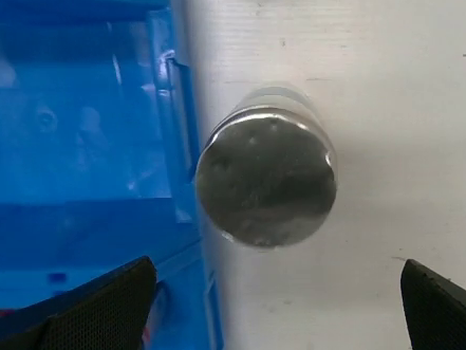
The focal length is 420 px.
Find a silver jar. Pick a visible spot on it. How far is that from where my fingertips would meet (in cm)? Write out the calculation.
Where the fingertips would meet: pixel (276, 267), depth: about 14.9 cm
Silver jar: pixel (266, 166), depth: about 15.3 cm
Ahead = object depth - fingertip depth = 15.3 - 14.9 = 0.4 cm
Right of the fingertips: about -0.4 cm
Down from the fingertips: about -3.7 cm
Distance = sqrt(ahead^2 + right^2 + down^2) = sqrt(0.4^2 + (-0.4)^2 + (-3.7)^2) = 3.7 cm
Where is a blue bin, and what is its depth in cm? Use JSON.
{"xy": [78, 146], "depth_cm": 29.8}
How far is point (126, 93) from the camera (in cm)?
28.4
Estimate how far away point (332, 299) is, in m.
0.35
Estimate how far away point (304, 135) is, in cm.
14.9
